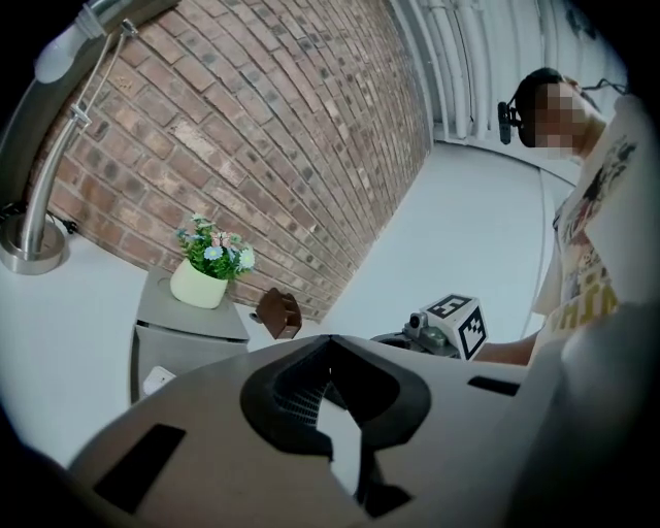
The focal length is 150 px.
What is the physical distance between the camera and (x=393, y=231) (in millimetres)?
1044

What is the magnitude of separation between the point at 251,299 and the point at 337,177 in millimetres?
597

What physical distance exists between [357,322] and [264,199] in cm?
82.7

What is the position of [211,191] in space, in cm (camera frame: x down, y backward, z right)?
(-18.2, -32.9, -30.2)

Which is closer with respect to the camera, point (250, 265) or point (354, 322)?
point (250, 265)

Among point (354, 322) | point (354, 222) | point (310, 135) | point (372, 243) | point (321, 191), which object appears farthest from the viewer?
point (372, 243)

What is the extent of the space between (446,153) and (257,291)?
1.876 m

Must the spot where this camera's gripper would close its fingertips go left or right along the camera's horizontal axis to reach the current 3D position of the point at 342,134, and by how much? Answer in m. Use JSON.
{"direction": "right", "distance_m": 0.049}

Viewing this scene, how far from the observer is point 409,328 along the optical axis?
21.0cm

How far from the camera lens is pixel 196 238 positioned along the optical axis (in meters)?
0.258

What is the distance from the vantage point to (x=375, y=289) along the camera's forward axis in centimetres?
94.8

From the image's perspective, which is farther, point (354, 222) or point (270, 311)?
point (354, 222)

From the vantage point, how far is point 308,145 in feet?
1.481

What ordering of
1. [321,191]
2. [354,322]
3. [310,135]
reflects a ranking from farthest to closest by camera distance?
[354,322]
[321,191]
[310,135]

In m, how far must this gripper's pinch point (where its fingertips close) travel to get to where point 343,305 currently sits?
0.921

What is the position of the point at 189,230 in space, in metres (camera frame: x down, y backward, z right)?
(-0.081, -0.325, -0.365)

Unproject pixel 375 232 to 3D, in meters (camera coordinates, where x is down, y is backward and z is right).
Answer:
(-0.193, -1.006, 0.316)

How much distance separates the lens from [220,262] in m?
0.285

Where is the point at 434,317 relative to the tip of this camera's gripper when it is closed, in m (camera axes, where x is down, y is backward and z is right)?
(0.022, -0.070, 0.135)

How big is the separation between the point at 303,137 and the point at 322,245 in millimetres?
440

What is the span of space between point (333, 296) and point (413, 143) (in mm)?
1231

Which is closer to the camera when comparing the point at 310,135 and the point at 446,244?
the point at 310,135

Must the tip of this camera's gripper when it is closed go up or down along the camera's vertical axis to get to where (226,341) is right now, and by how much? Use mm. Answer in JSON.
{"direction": "down", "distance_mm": 117}

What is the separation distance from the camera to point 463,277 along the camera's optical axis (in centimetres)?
72.9

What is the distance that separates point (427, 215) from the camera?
97.6 cm

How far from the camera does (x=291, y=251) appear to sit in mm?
599

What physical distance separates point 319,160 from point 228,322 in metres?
0.579
